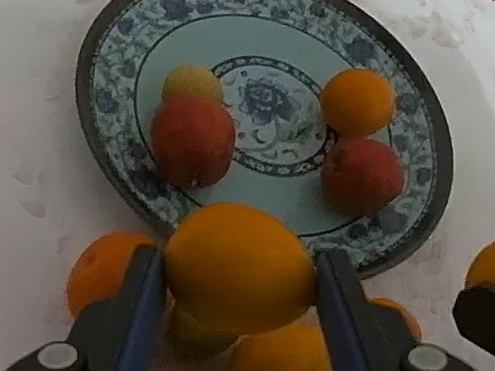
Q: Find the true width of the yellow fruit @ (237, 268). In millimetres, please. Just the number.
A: 34
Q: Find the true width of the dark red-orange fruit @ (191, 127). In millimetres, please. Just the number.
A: 30
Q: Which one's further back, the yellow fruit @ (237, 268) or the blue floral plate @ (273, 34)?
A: blue floral plate
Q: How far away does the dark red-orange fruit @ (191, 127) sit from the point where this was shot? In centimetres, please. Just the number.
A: 17.8
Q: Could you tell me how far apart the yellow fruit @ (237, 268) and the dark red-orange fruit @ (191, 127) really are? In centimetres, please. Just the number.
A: 7.9
